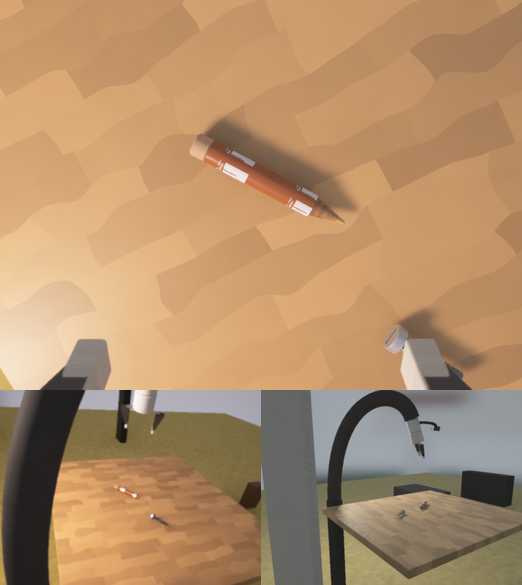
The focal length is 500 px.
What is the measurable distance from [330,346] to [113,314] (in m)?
0.188

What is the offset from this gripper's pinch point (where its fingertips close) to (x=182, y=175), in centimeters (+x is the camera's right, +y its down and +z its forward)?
(-6.3, -6.0, 27.0)

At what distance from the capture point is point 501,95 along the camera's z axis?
381 mm

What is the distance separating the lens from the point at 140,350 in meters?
0.430

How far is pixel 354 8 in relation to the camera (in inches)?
14.91

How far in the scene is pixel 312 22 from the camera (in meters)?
0.382

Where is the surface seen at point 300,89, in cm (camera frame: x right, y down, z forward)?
(3.1, -8.3, 39.0)

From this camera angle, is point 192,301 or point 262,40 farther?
point 192,301

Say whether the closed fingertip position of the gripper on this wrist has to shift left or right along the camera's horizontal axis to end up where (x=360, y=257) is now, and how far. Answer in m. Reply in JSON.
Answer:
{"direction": "right", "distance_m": 0.082}

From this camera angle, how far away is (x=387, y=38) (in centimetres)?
38.0

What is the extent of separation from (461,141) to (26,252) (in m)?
0.370

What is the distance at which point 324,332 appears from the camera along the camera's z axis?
0.417 m

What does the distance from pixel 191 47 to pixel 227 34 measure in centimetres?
3.1

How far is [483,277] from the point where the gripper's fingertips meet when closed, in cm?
32.3

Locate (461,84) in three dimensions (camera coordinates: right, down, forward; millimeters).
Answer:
(154, -85, 381)

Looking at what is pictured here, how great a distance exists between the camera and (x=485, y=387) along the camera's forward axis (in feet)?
1.360

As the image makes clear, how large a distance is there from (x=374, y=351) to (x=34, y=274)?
29.8 centimetres

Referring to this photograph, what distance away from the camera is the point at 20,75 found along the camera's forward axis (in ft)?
1.322

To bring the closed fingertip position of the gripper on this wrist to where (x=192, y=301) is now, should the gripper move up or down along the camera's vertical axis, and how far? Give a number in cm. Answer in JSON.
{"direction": "down", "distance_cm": 4.6}

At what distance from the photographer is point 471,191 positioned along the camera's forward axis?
1.287ft

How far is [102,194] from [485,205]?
1.020 feet

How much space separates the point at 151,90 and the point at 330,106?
0.143 metres

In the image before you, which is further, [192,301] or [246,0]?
[192,301]

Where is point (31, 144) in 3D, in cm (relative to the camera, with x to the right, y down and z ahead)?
(-18.9, -4.2, 41.1)
